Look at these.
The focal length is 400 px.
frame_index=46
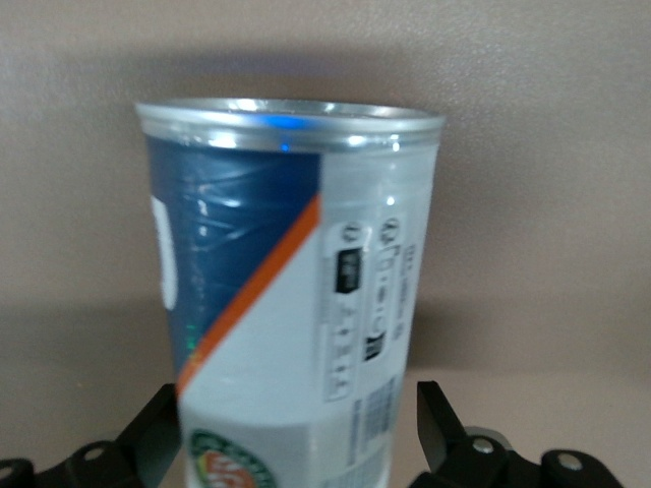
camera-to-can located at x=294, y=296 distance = 9.6 cm.
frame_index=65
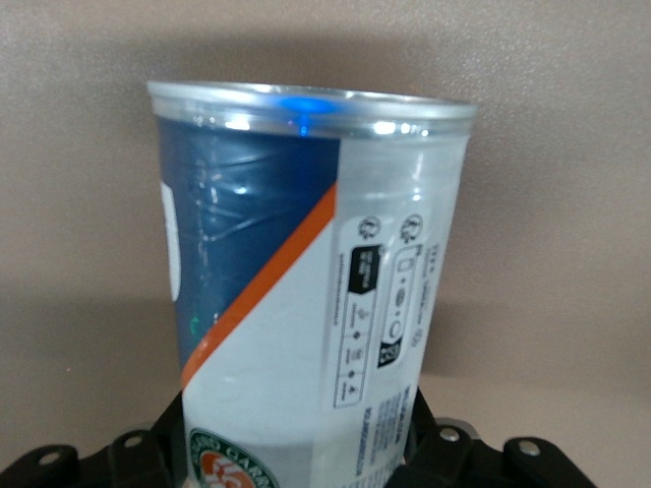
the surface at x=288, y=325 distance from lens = 9.0 cm.
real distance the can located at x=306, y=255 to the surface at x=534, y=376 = 13.6 cm.
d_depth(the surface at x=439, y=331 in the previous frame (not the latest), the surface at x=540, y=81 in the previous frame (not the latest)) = 4.1 cm.
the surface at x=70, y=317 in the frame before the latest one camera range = 17.8 cm.
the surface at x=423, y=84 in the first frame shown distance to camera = 13.2 cm.
